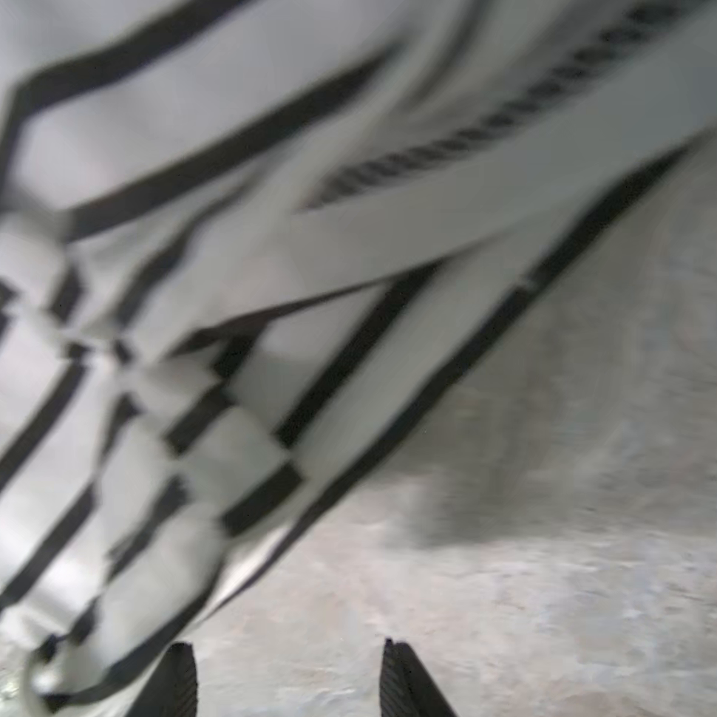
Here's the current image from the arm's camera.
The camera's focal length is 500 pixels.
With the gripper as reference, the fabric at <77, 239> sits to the left.
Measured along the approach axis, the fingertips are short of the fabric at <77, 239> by 3 centimetres.
